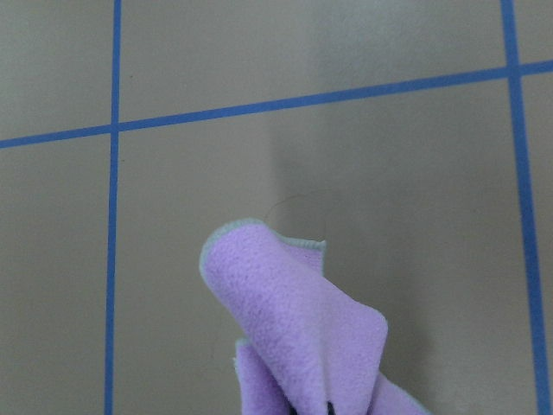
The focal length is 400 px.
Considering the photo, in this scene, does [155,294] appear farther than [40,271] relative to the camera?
No

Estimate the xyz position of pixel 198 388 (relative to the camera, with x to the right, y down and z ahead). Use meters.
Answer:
(-0.078, 0.179, 0.391)

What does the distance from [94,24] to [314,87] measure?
28.3 cm

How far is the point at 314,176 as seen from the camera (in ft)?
1.263

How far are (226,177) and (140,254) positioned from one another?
12.4 cm

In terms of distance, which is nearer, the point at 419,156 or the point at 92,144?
the point at 419,156

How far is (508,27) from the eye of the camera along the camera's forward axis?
0.354m

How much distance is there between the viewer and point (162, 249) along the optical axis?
418 mm

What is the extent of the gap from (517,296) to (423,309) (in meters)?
0.075

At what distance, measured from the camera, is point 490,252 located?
0.339m

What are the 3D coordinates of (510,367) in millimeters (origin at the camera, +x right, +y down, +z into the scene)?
(190, 132, 326)

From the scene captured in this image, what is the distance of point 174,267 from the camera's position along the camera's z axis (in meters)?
0.412

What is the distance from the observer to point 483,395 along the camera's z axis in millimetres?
328

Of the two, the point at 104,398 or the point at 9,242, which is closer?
the point at 104,398

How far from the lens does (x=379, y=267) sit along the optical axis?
0.360 meters

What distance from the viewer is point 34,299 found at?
0.451m

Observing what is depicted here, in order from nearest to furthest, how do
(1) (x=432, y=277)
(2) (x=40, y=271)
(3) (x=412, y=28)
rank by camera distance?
1. (1) (x=432, y=277)
2. (3) (x=412, y=28)
3. (2) (x=40, y=271)

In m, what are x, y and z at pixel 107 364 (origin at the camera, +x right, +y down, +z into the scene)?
(-0.179, 0.166, 0.420)

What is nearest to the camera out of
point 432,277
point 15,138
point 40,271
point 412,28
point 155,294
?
point 432,277

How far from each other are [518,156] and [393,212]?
0.372ft

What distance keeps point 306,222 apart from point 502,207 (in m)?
0.170

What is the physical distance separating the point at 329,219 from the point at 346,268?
48 mm

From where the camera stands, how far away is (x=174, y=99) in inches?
17.08
